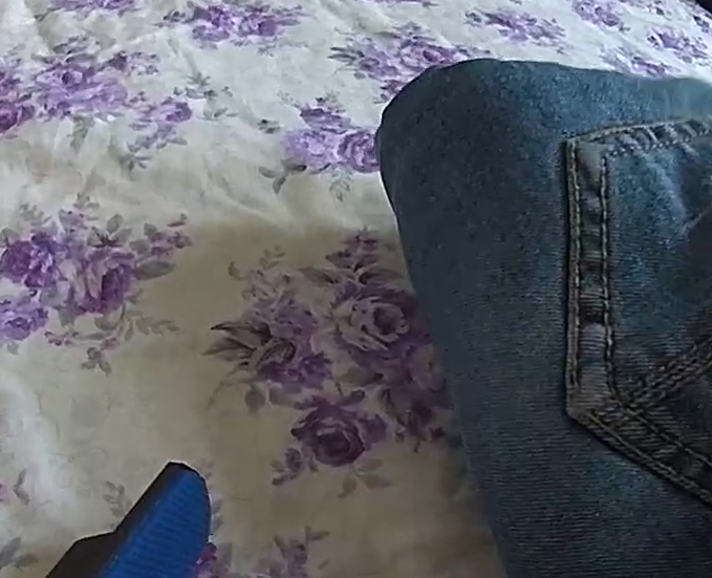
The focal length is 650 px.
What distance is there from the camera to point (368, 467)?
0.142 metres

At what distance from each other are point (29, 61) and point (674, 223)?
0.238 m

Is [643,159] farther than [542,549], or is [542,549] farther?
[643,159]

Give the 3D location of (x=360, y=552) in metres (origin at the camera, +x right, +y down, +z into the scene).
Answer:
(-0.001, 0.055, 0.127)

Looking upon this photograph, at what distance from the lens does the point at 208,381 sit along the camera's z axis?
0.492 ft

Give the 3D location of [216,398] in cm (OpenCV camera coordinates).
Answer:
(-3.3, 2.5, 14.8)

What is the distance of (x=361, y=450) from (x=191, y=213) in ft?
0.290

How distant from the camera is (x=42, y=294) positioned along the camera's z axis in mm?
155

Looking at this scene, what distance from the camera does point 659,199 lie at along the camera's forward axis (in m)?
0.125

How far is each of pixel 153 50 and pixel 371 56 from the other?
0.097m

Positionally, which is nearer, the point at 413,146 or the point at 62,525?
the point at 62,525

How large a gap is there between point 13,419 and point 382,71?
0.208 metres

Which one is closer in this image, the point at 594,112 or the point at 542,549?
the point at 542,549

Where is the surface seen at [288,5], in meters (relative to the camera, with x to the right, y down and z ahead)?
(-0.037, -0.140, 0.300)

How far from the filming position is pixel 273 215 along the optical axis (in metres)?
0.194

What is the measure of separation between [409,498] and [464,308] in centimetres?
4.4

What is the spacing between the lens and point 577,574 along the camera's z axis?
0.099m

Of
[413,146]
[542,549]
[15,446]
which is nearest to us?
[542,549]

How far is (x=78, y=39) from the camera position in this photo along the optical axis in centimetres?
24.4

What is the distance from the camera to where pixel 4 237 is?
163mm

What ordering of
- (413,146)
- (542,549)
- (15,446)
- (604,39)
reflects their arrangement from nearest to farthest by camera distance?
1. (542,549)
2. (15,446)
3. (413,146)
4. (604,39)

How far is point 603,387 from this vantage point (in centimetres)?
11.0
